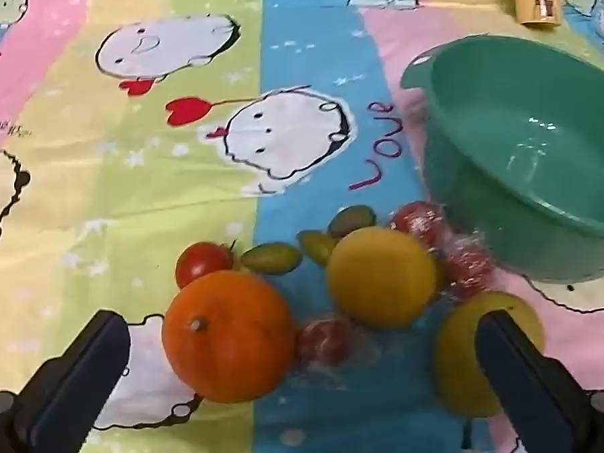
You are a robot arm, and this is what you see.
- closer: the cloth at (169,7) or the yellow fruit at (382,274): the yellow fruit
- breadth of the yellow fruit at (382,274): 0.06 m
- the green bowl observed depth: 0.31 m
